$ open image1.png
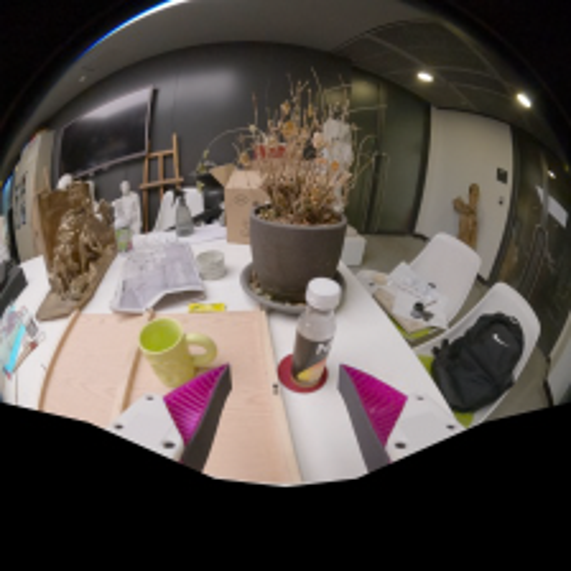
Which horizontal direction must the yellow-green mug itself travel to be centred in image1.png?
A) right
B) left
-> A
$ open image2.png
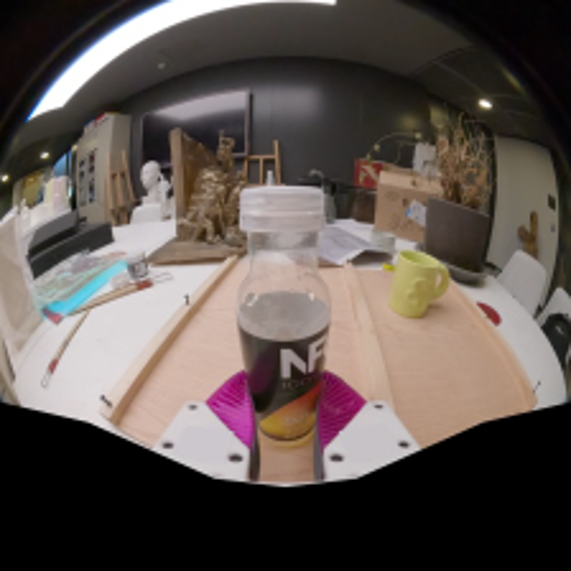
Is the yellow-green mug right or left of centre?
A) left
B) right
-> B
